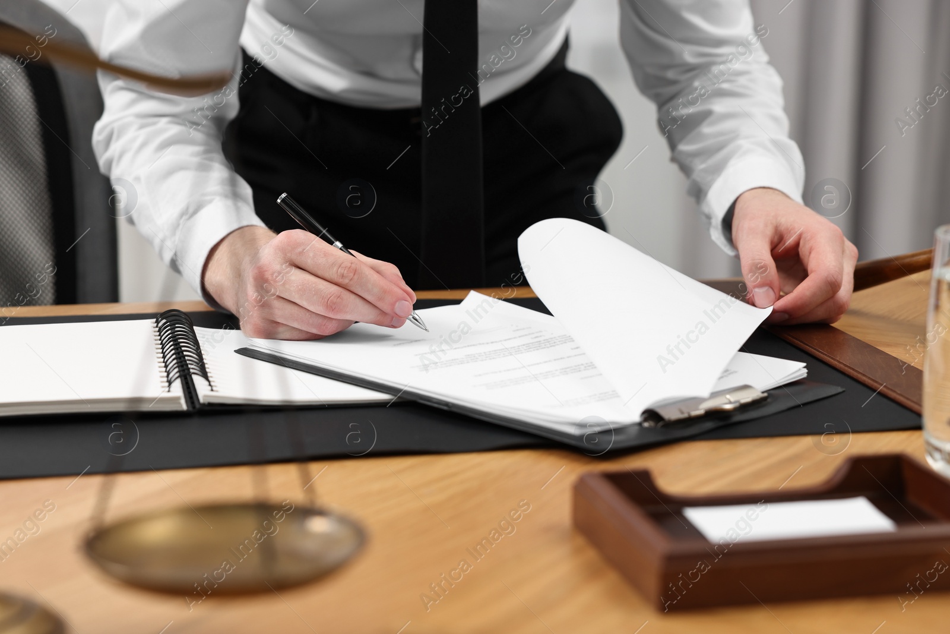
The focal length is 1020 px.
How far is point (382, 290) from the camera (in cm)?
65.0
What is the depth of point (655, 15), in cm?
108.3
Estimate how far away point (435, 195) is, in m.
0.858
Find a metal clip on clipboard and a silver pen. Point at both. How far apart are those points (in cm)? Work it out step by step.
Metal clip on clipboard: pixel (702, 406), depth ≈ 54.8 cm
Silver pen: pixel (325, 236), depth ≈ 74.6 cm
Offset across the image ≈ 25.6 cm
Depth offset = 74.6 - 54.8 = 19.8 cm
Distance = sqrt(offset across the image^2 + depth offset^2) = sqrt(25.6^2 + 19.8^2) = 32.4 cm
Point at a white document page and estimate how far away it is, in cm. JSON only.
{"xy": [475, 361], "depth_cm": 61.5}
